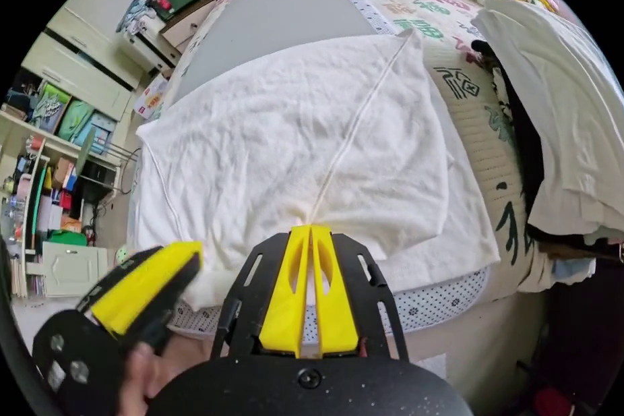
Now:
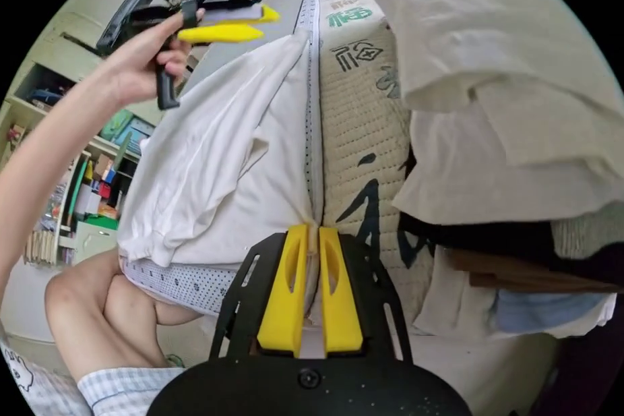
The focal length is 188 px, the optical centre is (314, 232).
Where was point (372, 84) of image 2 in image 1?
[486, 122]
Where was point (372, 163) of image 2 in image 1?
[505, 189]
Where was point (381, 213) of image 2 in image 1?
[517, 225]
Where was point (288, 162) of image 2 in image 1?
[470, 184]
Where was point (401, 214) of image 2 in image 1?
[526, 225]
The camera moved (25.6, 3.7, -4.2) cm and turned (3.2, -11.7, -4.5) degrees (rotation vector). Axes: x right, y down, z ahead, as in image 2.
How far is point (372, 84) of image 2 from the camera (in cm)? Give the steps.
In image 1: (486, 122)
Lens distortion: too large to triangulate
Depth by eye ≈ 18.6 cm
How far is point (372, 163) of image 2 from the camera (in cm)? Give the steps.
In image 1: (505, 189)
Lens distortion: too large to triangulate
Depth by eye ≈ 16.7 cm
